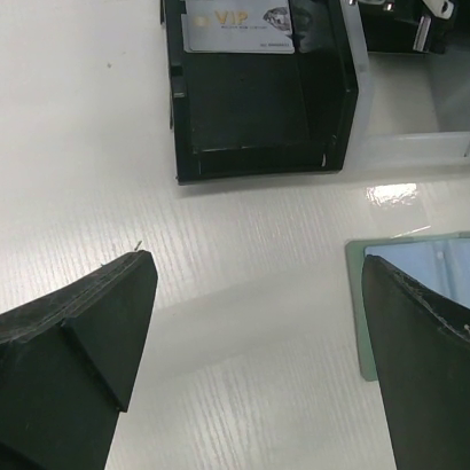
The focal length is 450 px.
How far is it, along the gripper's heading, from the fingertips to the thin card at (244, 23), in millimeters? 281mm
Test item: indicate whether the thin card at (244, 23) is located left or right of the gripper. left
